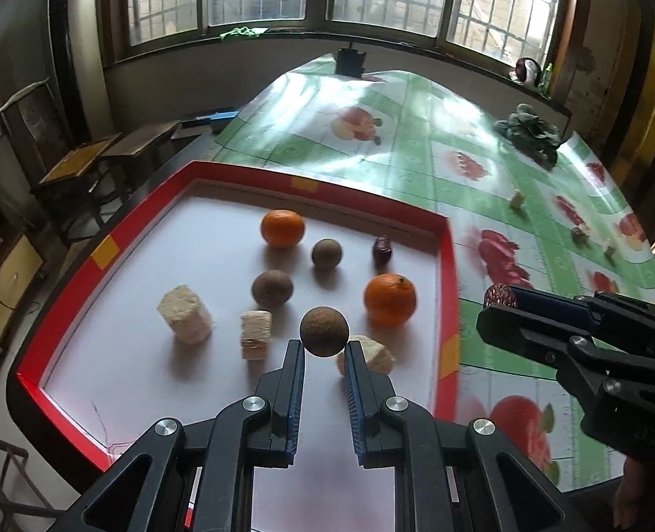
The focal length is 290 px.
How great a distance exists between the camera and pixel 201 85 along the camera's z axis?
4.104 ft

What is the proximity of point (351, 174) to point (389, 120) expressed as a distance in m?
0.173

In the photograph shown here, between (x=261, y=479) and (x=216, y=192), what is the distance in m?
0.255

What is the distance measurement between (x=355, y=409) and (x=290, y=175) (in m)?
0.222

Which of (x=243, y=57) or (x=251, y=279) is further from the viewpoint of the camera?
(x=243, y=57)

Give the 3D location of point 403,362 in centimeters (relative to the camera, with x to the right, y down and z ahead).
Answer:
(4.9, 6.1, 17.1)

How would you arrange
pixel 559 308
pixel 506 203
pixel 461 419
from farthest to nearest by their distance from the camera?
1. pixel 506 203
2. pixel 461 419
3. pixel 559 308

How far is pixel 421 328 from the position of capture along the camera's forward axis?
0.191 meters

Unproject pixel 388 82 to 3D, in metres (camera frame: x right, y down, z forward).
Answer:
(0.122, -0.366, 0.479)

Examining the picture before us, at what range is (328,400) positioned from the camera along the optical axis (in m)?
0.150

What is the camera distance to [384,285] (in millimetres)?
172

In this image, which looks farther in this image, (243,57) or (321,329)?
(243,57)

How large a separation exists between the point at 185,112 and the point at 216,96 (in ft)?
0.762

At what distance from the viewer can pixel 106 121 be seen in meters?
1.219

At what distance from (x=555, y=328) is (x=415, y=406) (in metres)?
0.069

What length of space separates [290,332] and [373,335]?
0.054 meters

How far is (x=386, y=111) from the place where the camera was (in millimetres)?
430

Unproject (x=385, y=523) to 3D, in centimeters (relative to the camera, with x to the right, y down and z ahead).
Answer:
(3.2, 13.4, 10.3)

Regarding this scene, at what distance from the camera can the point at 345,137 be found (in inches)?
14.71

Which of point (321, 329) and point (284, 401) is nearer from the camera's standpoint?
point (284, 401)

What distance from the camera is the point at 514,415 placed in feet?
0.503

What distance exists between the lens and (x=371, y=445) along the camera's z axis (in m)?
0.067

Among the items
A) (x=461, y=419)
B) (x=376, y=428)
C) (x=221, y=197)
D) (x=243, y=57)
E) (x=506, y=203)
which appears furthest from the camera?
(x=243, y=57)
